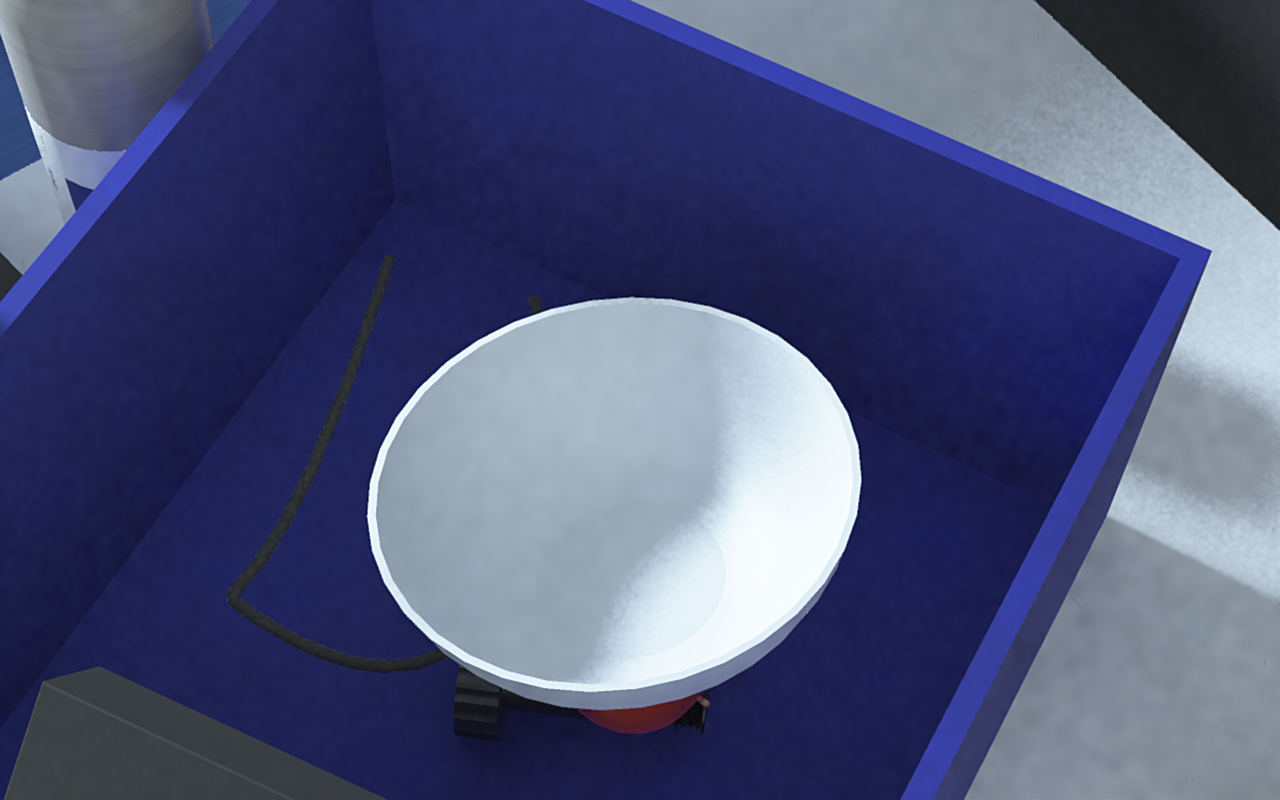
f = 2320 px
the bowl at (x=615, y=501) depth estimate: 94.5 cm
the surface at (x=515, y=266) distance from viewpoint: 116.9 cm
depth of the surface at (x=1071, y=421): 104.0 cm
